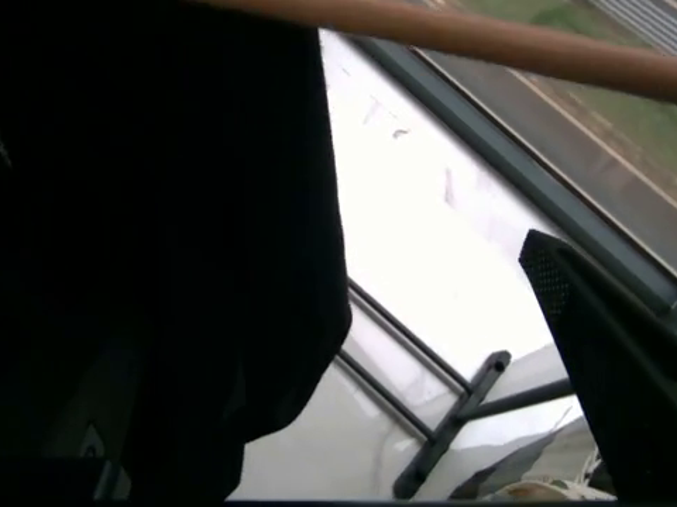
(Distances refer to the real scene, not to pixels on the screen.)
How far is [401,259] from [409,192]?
210mm

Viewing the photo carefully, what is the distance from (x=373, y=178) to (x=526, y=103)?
46.7 cm

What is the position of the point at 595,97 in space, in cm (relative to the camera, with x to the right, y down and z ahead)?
(62.2, -37.8, 114.0)

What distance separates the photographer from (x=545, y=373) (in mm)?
1112

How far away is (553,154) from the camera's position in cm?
130.9

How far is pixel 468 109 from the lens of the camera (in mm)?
1373

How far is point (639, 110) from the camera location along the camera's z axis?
3.571 ft

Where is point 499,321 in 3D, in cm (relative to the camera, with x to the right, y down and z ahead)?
(39.7, 16.8, 115.3)

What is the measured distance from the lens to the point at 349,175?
4.116ft

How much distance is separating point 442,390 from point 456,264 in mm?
328

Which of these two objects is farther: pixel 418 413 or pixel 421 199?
pixel 421 199

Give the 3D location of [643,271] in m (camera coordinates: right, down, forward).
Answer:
(0.797, 0.046, 1.238)

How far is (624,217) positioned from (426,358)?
0.680 m

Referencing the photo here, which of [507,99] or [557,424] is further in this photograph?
[507,99]

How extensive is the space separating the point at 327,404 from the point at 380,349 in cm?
17.4

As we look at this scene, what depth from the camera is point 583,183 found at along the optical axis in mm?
1292

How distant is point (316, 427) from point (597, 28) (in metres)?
1.073

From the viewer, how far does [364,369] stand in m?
1.021

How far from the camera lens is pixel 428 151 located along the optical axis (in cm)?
134.1

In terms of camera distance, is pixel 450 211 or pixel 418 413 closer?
pixel 418 413

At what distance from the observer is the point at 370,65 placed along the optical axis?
145.1 cm
